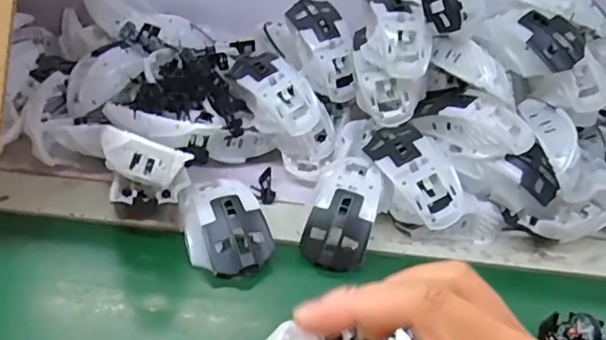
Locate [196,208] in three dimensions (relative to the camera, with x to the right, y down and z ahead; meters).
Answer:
(-0.087, 0.031, 0.421)

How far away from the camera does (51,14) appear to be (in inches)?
24.04

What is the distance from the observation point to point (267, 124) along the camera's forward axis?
1.633ft

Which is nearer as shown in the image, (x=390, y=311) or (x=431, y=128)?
(x=390, y=311)

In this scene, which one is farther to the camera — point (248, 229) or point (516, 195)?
point (516, 195)

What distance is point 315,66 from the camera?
1.714 ft

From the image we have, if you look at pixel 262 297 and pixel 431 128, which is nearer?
pixel 262 297

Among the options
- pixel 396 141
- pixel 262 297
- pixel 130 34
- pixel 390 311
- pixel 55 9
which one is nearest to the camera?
pixel 390 311

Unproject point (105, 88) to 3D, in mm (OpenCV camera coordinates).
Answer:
(-190, -79, 496)

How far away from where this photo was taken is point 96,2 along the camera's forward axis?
22.40 inches

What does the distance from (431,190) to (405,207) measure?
28 millimetres

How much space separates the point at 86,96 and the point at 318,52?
229mm

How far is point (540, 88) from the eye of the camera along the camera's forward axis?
50.8cm

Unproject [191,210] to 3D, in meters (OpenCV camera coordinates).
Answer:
(-0.091, 0.033, 0.422)

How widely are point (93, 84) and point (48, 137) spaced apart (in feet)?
0.216

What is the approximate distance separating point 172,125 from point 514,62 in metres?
0.323

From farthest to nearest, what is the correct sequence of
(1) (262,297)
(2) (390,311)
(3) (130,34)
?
1. (3) (130,34)
2. (1) (262,297)
3. (2) (390,311)

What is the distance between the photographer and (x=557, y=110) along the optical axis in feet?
1.615

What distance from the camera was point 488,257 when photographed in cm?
46.0

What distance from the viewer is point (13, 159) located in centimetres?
48.1

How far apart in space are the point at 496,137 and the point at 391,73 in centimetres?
10.9

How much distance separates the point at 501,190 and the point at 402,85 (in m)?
0.134

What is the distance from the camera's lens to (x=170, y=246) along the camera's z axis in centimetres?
44.0
